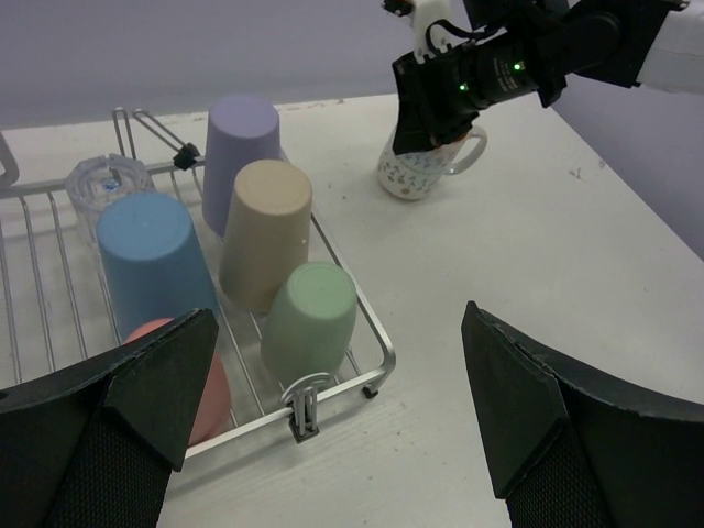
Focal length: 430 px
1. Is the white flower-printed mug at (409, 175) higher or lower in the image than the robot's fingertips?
Higher.
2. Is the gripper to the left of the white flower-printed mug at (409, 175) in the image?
Yes.
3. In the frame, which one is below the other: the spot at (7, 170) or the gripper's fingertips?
The gripper's fingertips.
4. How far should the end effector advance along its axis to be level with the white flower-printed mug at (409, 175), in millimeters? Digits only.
377
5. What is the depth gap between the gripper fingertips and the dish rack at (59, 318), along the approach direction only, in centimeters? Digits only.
15.7
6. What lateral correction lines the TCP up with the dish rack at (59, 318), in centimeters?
27.8 left
